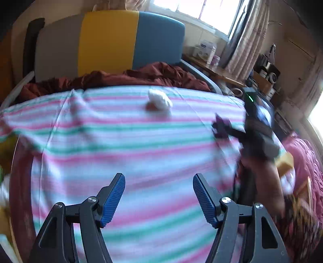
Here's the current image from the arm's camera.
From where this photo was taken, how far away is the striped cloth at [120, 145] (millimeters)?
205 millimeters

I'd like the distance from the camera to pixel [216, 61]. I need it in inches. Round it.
42 inches

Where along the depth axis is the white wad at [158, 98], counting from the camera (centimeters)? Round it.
29 centimeters

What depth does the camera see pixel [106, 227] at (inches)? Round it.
5 inches

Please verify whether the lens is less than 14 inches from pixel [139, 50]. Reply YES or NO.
NO

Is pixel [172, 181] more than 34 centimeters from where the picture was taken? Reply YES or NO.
NO

